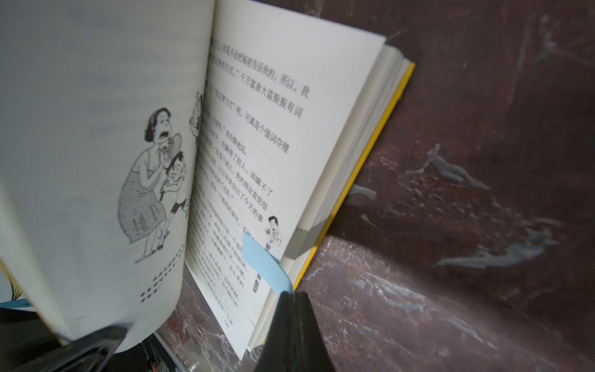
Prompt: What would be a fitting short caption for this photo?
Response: Gripper at an open illustrated book

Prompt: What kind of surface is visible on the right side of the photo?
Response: It is a dark reddish-brown surface with pale, marble-like streaks.

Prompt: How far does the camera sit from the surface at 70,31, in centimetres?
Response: 6.1

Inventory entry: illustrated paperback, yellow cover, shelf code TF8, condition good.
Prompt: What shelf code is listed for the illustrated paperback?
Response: Shelf code TF8

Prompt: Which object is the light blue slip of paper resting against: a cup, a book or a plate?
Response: Book

